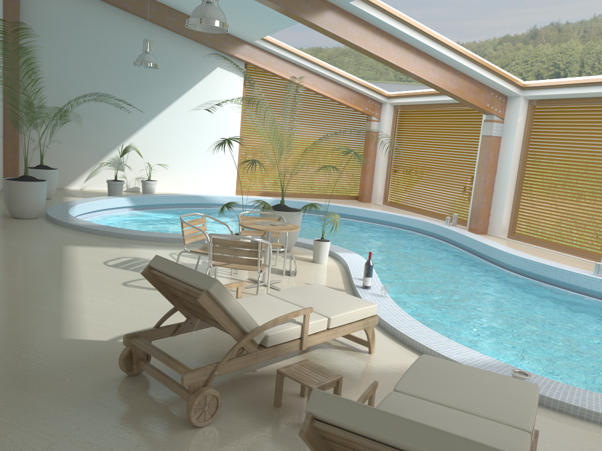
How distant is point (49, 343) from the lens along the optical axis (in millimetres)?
4008

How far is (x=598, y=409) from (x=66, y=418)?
344cm

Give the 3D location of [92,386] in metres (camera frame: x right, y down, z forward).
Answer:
(-1.37, 1.06, 3.41)

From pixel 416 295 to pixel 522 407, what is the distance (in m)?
4.52

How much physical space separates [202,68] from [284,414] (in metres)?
12.0

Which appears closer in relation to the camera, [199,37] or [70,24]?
[70,24]

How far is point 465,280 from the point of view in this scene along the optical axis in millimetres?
8370

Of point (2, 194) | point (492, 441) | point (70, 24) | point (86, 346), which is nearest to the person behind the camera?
point (492, 441)

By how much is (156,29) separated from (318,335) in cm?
1156

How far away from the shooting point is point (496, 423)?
8.36 ft

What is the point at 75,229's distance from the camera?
27.0 ft

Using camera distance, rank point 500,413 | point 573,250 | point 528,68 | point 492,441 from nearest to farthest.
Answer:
point 492,441, point 500,413, point 573,250, point 528,68

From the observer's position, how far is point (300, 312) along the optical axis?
3.58m

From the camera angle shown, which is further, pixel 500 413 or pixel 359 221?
pixel 359 221

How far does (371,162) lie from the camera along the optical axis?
16.0 m

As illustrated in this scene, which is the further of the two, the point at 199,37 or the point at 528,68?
the point at 528,68

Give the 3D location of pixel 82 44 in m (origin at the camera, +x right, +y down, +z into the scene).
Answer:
(-5.24, -4.33, 12.50)

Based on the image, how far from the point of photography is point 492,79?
1059 cm

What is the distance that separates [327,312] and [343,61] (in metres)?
18.5

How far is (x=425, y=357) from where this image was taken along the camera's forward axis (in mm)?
3285

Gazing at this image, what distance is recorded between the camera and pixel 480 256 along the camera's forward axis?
10.4 metres

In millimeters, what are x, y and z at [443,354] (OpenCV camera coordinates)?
(1176, 1064, 4299)

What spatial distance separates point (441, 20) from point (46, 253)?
1756 centimetres
